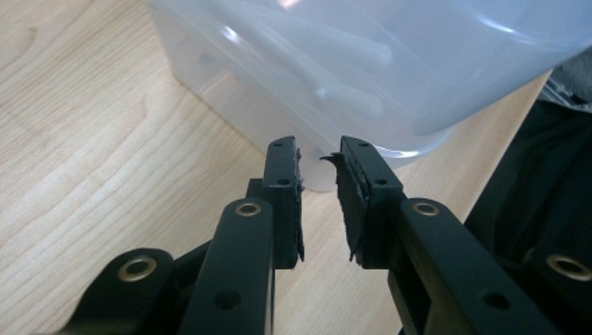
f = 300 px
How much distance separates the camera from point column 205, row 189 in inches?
8.7 in.
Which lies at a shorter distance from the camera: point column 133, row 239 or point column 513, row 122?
Point column 133, row 239.
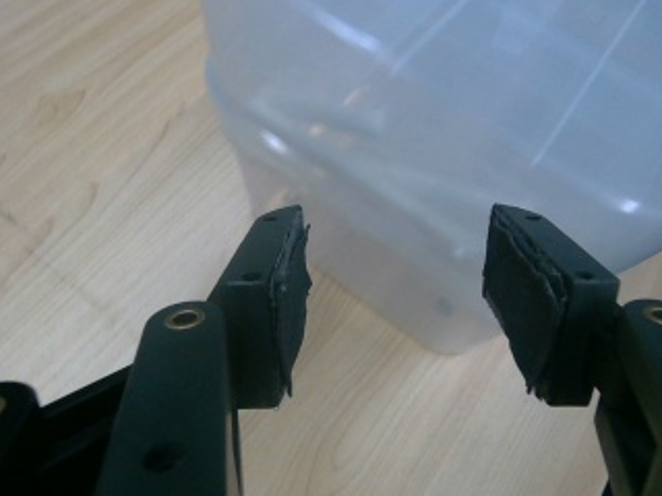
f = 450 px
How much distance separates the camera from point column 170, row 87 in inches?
13.0 in.
